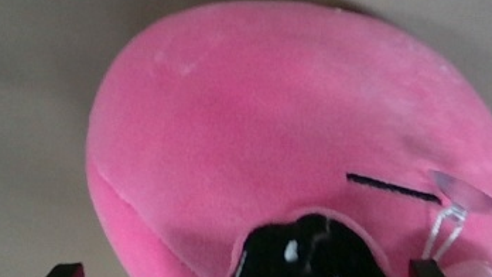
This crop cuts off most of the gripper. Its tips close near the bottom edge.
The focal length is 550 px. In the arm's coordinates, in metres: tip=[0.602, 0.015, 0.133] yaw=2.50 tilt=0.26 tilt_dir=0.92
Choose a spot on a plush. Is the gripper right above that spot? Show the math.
Plush: at (286, 150)
Where the gripper would land: (248, 270)
Gap right in the image ~ 0.011 m
Gap up in the image ~ 0.023 m
Image right, in the arm's axes = (cos(yaw), sin(yaw)) = (cos(2.50), sin(2.50)) = (-0.801, 0.598)
Image up, in the arm's axes = (-sin(yaw), cos(yaw)) = (-0.598, -0.801)
Move = gap right * image right + gap up * image up = 0.011 * (-0.801, 0.598) + 0.023 * (-0.598, -0.801) = (-0.023, -0.012) m
Goal = tip + move = (0.602, 0.015) + (-0.023, -0.012) = (0.579, 0.003) m
Distance to move = sqrt((-0.023)**2 + (-0.012)**2) = 0.026 m
Lined up (within 0.02 m)? 0.026 >= 0.02, so no
